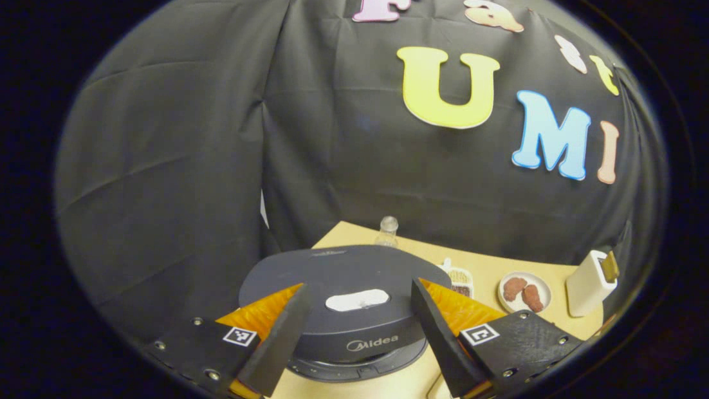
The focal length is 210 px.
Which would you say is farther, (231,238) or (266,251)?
(266,251)

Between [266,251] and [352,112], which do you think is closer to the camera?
[352,112]

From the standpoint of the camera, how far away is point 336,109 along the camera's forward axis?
2.160ft

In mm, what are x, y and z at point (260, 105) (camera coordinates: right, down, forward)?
(-400, -439, 711)

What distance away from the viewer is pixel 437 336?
0.079 meters

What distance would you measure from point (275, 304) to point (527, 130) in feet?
2.622

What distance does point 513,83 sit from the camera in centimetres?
42.0

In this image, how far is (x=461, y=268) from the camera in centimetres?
56.3

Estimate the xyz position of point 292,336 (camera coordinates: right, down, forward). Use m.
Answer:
(-0.039, 0.095, 0.094)

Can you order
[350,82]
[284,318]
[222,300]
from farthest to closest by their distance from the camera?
[222,300]
[350,82]
[284,318]

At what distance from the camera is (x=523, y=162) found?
0.511 m

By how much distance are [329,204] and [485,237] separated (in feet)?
2.068

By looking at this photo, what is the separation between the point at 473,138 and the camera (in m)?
0.548

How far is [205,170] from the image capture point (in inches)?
23.41

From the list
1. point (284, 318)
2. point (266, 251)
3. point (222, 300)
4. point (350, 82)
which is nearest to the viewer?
point (284, 318)

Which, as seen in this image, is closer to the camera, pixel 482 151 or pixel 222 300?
pixel 482 151

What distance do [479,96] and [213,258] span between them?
119.8 centimetres

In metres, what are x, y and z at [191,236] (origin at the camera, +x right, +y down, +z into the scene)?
(-0.619, 0.164, 0.584)

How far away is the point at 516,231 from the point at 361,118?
2.472ft

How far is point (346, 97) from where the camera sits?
630mm

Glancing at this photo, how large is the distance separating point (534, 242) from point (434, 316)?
0.850 m

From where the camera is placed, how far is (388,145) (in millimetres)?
648

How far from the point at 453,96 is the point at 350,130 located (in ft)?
1.229
